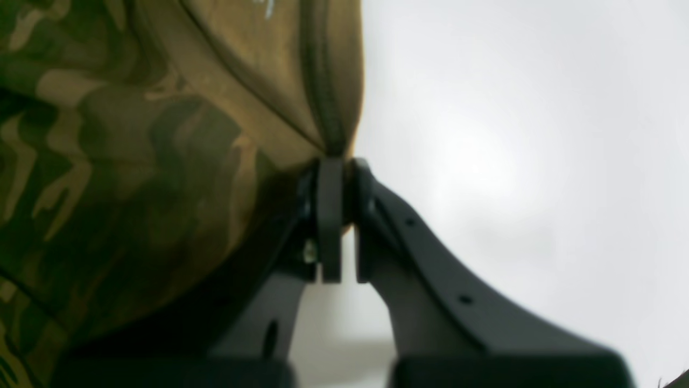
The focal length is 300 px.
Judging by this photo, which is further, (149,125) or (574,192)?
(574,192)

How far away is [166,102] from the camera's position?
112 mm

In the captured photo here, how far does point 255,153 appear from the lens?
11.8 centimetres

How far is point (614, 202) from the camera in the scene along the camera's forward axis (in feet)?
0.57

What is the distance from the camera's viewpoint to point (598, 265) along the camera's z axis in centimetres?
17.2

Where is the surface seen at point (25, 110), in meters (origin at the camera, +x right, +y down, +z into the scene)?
(-0.120, -0.031, 0.109)

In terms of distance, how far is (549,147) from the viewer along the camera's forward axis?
0.17 m

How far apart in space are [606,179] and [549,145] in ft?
0.13

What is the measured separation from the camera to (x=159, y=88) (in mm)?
112

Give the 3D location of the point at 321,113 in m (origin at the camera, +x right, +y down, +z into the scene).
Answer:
(-0.010, -0.032, 0.117)

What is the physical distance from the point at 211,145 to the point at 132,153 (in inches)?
1.15

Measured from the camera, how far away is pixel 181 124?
11.2 cm

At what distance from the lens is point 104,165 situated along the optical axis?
0.365 feet

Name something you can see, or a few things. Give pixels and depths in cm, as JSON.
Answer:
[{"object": "T-shirt", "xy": [134, 161], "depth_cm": 11.2}]

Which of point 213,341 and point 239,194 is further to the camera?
point 239,194

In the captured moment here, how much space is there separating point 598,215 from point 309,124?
177mm

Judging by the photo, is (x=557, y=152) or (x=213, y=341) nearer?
(x=213, y=341)

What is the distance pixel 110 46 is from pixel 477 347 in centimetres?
15.3
